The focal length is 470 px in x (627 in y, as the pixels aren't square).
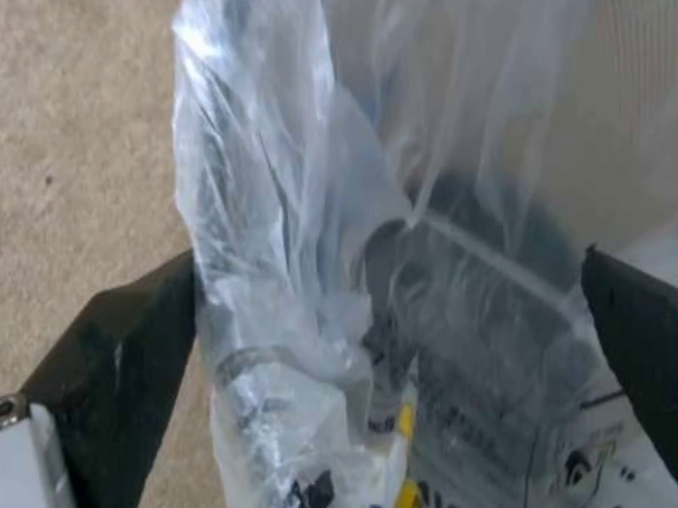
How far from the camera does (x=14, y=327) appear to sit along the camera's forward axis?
1.245 feet

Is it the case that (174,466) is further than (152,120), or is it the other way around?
(152,120)

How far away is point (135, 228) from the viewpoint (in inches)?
15.24

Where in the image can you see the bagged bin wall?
[441, 208]

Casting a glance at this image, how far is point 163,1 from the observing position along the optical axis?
425 mm

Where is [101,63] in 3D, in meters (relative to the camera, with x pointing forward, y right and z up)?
(0.419, -0.205, 0.124)

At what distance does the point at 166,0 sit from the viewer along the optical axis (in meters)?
0.425

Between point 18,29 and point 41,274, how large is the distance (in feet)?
0.571

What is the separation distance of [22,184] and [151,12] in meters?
0.154

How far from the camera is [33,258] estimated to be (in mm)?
389

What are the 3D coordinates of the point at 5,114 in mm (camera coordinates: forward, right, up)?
(416, -285, 89)

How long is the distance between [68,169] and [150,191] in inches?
2.90

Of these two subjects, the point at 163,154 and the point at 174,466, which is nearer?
the point at 174,466

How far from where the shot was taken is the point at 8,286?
0.386 m

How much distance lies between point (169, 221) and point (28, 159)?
0.432ft

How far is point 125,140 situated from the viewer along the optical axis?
0.403 metres

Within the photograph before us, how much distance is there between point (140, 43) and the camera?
1.374 feet
